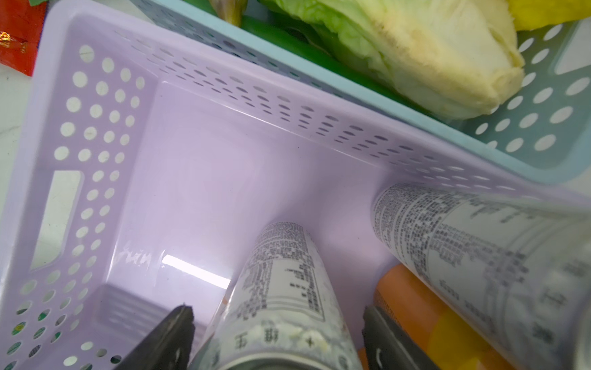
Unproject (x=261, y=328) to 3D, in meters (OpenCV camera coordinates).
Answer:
(-0.010, 0.039, 0.065)

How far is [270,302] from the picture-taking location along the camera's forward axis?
7.6cm

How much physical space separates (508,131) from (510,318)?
12.9cm

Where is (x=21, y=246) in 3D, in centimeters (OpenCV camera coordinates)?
(-16.9, 3.5, 12.6)

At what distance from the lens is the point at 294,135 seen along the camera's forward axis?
0.199 meters

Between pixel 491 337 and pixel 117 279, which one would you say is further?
pixel 117 279

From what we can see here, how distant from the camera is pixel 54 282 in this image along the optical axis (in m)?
0.155

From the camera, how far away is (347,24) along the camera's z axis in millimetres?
136

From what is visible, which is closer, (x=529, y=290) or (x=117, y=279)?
(x=529, y=290)

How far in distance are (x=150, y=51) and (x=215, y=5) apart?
0.161 feet

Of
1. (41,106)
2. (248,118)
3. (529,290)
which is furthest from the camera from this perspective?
(248,118)

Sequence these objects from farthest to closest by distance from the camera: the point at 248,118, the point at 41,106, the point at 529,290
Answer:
the point at 248,118 > the point at 41,106 > the point at 529,290

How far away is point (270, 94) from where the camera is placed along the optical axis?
13.3 centimetres

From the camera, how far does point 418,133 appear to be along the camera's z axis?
119 millimetres

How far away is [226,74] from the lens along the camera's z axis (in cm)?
13.0

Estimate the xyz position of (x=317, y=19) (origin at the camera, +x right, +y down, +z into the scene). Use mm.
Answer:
(13, -97, 145)

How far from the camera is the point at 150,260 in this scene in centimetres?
20.5

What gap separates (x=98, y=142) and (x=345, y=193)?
19.5 centimetres

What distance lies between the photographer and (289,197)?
7.94 inches

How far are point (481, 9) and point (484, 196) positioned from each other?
9.3 centimetres

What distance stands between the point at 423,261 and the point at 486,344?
0.038 metres

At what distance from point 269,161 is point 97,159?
0.429 ft

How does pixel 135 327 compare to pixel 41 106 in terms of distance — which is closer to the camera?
pixel 41 106
